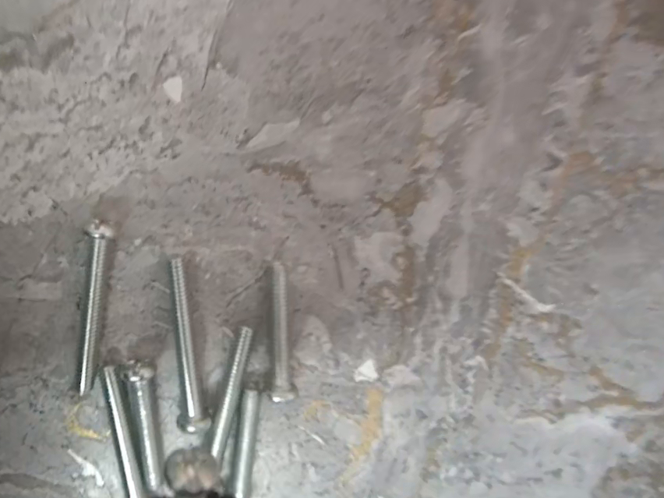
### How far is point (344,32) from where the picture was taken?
135 millimeters.

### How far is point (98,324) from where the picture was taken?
129 millimeters.

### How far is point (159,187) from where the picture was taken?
129 millimeters.

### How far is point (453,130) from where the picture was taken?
145 millimeters.

